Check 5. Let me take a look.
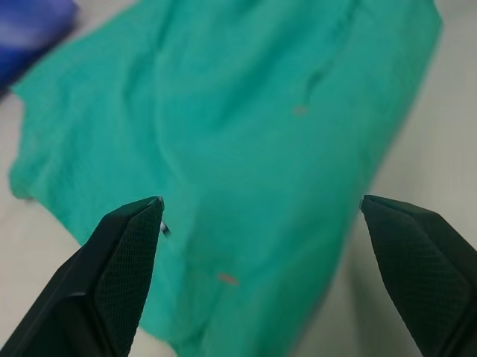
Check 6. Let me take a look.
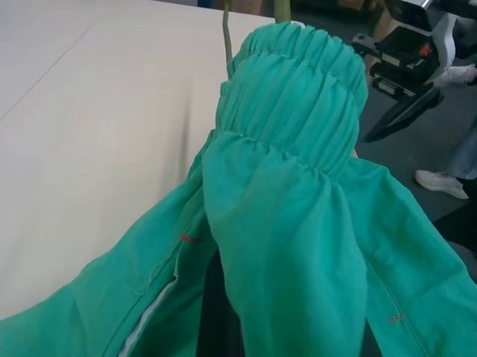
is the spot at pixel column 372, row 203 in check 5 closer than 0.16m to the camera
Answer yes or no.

yes

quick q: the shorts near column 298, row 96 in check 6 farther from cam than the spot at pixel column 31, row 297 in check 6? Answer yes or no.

no

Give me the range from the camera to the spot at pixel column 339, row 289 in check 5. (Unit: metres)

0.110

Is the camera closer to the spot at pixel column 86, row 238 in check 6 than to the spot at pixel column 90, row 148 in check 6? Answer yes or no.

yes

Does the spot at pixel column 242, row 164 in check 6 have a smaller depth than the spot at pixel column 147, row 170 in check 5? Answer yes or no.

yes

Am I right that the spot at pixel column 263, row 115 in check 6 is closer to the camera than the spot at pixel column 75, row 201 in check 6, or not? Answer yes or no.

yes

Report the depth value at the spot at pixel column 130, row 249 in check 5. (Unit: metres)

0.074

